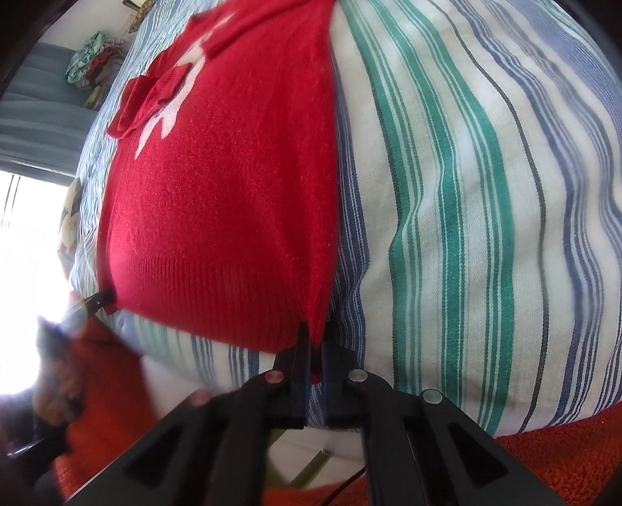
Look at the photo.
* **viewer distance to the point at (446, 345):** 7.7 cm
* **depth to the point at (305, 277):** 10.8 cm
* **dist the point at (310, 96) to the point at (305, 277):** 9.1 cm
* **line length the point at (193, 199) to the point at (335, 176):** 8.9 cm
* **distant one of the point at (200, 192), the point at (342, 270):** the point at (200, 192)
* **the point at (193, 199) z-depth:** 13.1 cm
* **the point at (335, 176) depth value:** 9.9 cm
* **the point at (310, 96) depth from viewpoint:** 10.0 cm
